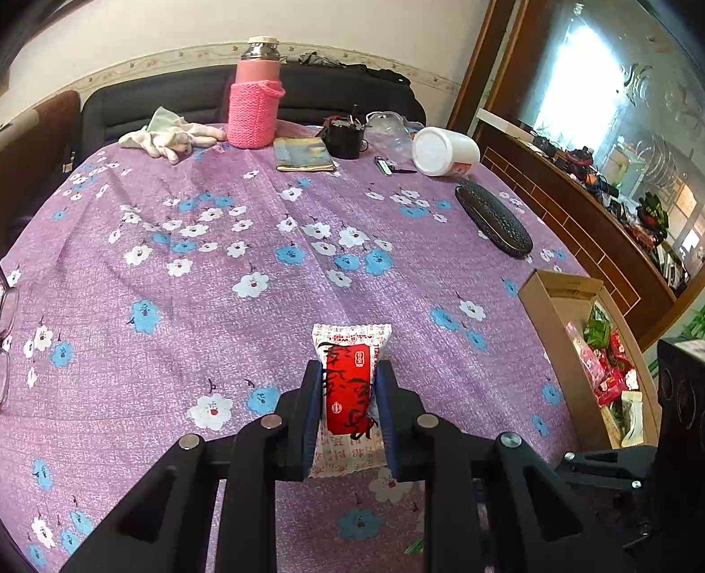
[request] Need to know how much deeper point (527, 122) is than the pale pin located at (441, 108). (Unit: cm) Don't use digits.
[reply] No pale pin in this image
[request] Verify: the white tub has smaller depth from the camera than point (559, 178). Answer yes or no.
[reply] Yes
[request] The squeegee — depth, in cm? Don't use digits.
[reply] Not visible
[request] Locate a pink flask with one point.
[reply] (256, 99)
